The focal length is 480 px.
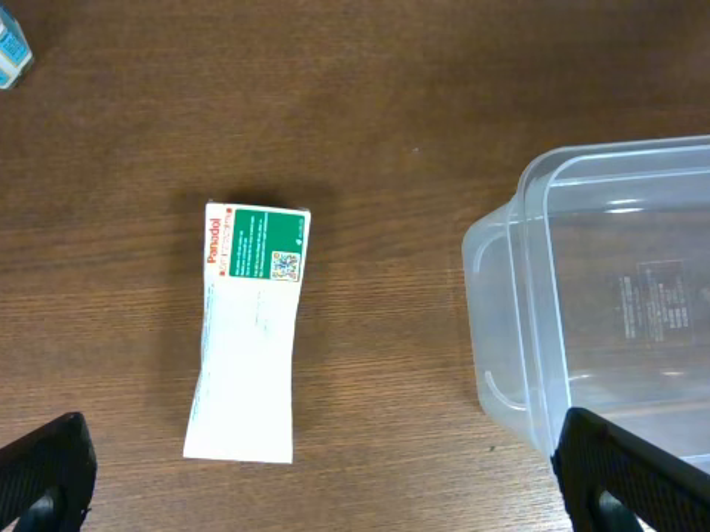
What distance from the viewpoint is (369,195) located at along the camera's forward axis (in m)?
0.270

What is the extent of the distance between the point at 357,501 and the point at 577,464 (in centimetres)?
18.9

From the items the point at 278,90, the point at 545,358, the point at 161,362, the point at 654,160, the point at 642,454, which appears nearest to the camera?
the point at 642,454

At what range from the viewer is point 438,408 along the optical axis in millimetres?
263

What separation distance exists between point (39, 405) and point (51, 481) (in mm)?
196

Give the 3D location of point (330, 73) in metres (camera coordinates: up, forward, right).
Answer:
(0.111, 0.275, -0.014)

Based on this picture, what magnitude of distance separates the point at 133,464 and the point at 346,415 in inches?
4.43

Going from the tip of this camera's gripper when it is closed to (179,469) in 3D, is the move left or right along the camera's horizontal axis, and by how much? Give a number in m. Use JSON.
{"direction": "left", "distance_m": 0.085}

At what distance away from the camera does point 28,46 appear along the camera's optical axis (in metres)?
0.247

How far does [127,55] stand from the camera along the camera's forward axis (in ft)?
0.856

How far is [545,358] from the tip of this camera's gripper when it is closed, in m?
0.107

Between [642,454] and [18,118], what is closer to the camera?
[642,454]

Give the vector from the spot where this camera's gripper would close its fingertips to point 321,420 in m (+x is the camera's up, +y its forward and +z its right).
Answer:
(-0.048, 0.159, -0.012)

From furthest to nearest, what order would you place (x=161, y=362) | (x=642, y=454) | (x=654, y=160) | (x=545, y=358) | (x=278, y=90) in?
(x=278, y=90), (x=161, y=362), (x=654, y=160), (x=545, y=358), (x=642, y=454)

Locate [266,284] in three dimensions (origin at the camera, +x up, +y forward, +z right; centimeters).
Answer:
(-0.9, 22.6, -4.2)

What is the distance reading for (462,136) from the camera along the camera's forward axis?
0.281 metres

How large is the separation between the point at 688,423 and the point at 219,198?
0.962 feet

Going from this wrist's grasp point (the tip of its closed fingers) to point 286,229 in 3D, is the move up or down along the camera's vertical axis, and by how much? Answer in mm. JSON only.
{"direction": "up", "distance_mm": 52}

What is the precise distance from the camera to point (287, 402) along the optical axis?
0.727ft

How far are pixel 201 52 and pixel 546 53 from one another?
20.3 centimetres

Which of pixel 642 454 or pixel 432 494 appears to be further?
pixel 432 494

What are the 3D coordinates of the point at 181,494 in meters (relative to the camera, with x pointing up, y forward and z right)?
(-0.118, 0.241, -0.090)

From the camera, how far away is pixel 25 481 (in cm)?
7.2

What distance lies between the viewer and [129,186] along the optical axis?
253mm

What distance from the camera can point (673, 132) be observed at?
29.8cm

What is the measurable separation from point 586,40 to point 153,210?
27.5 centimetres

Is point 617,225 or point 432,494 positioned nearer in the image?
point 432,494
